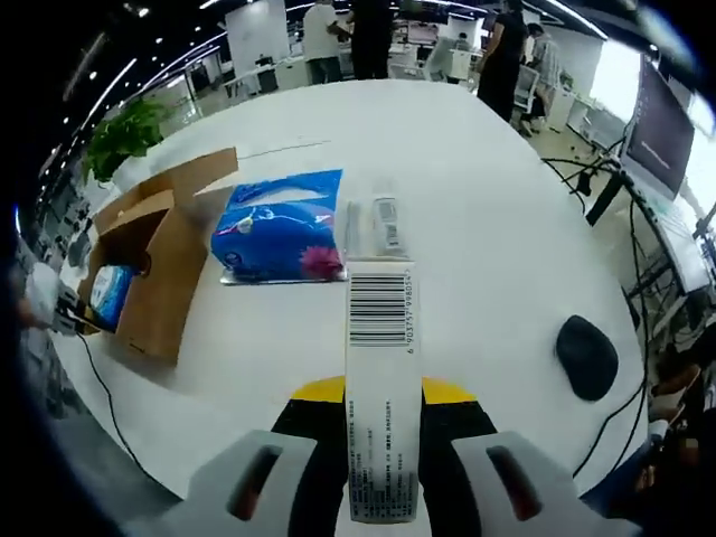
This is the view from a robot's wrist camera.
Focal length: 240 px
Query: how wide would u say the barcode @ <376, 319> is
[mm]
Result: 19
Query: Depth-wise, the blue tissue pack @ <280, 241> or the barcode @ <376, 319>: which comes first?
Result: barcode
